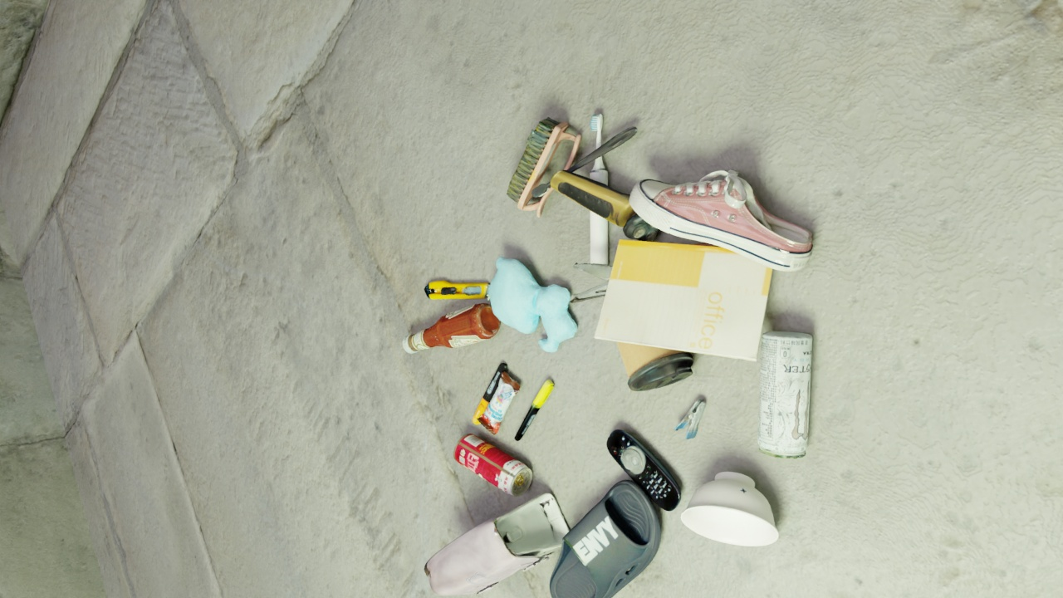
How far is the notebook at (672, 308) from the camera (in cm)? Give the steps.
Edges: (606, 287), (766, 309)
True size across the line of sight ≈ 20.4 cm
Size in pixels = √((766 - 606)² + (309 - 287)²) = 162 px
Focal length ≈ 760 px
Distance from the camera = focal length · true size / size in pixels = 760 · 20.4 / 162 = 95.7 cm
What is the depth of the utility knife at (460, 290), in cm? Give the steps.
Edges: (424, 289), (487, 289)
True size across the line of sight ≈ 10.7 cm
Size in pixels = 487 - 424 = 63 px
Distance from the camera = focal length · true size / size in pixels = 760 · 10.7 / 63 = 129.1 cm
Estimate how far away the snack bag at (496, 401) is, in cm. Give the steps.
Edges: (511, 372), (483, 427)
True size across the line of sight ≈ 10.1 cm
Size in pixels = √((511 - 483)² + (427 - 372)²) = 62 px
Distance from the camera = focal length · true size / size in pixels = 760 · 10.1 / 62 = 123.8 cm
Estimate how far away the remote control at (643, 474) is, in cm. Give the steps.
Edges: (611, 431), (678, 503)
True size across the line of sight ≈ 13.8 cm
Size in pixels = √((678 - 611)² + (503 - 431)²) = 98 px
Distance from the camera = focal length · true size / size in pixels = 760 · 13.8 / 98 = 107.0 cm
